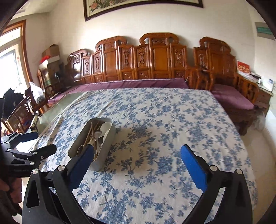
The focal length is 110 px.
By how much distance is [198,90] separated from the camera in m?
0.67

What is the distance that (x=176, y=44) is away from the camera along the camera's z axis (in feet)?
3.44

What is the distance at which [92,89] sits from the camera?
1.26 m

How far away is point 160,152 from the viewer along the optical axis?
0.33 metres

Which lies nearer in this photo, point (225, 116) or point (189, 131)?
point (189, 131)

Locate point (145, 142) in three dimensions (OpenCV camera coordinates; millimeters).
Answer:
(28, 92, 368)

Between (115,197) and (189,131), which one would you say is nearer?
(115,197)

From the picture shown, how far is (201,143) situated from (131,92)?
549mm

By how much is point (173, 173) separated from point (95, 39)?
1852mm

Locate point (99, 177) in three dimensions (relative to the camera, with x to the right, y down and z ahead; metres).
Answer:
(-0.112, 0.184, 0.265)

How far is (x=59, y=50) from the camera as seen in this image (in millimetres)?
1414

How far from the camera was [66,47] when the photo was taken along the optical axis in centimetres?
136.1

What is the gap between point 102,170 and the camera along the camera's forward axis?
0.942ft

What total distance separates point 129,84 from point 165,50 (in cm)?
63.9

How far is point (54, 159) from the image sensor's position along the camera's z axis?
31.2 cm

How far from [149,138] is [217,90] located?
0.99 metres

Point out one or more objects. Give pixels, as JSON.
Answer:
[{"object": "bright window", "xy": [10, 68]}]

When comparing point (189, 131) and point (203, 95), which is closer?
point (189, 131)
